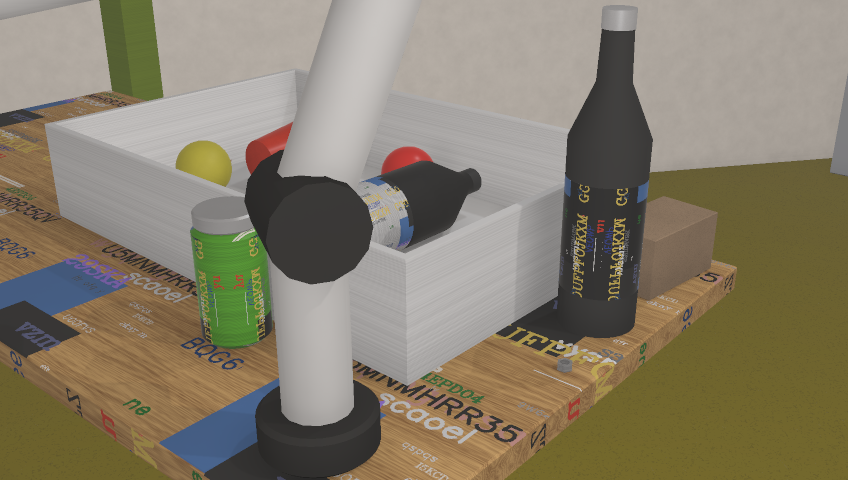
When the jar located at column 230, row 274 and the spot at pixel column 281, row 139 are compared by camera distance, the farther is the spot at pixel column 281, row 139.
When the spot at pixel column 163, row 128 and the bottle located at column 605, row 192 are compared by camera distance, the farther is the spot at pixel column 163, row 128.
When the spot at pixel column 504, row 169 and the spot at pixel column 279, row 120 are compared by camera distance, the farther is the spot at pixel column 279, row 120.
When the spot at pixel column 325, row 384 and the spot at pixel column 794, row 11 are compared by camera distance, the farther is the spot at pixel column 794, row 11.
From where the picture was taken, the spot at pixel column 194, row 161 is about 116.7 centimetres away.
